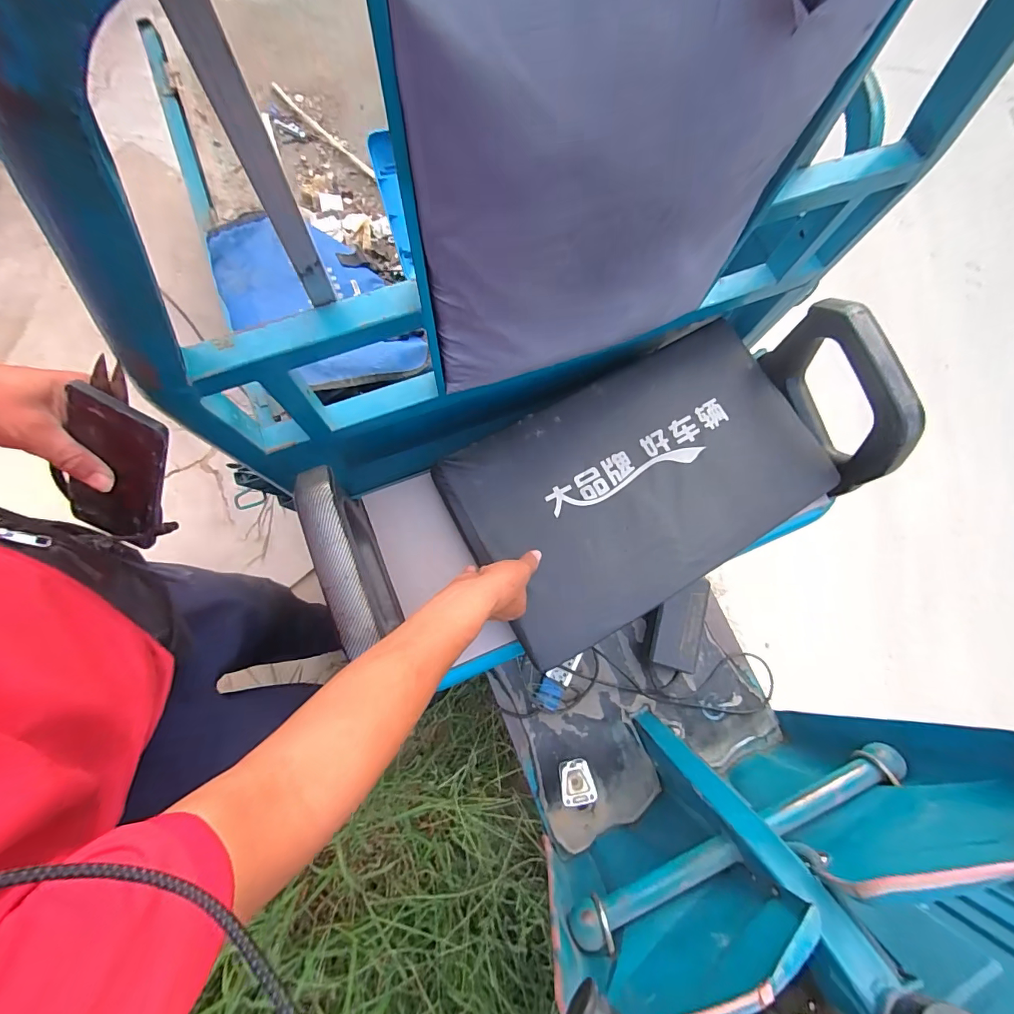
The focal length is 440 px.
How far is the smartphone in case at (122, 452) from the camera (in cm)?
39.9
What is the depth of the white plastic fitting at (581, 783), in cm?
89.7
